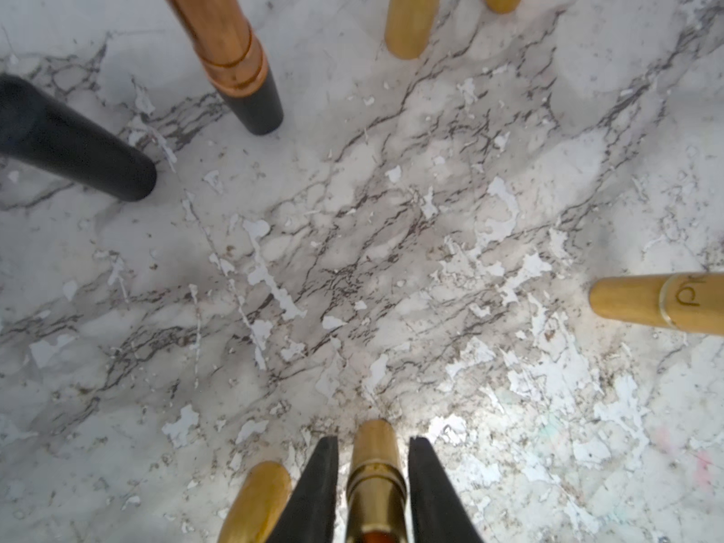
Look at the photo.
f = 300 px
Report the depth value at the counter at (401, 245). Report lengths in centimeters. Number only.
13
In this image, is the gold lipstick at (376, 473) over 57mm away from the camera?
yes
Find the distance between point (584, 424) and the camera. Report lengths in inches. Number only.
5
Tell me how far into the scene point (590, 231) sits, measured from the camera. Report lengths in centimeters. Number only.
13
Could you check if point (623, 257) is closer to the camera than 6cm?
no
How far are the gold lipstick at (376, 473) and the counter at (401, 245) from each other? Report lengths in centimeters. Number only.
8
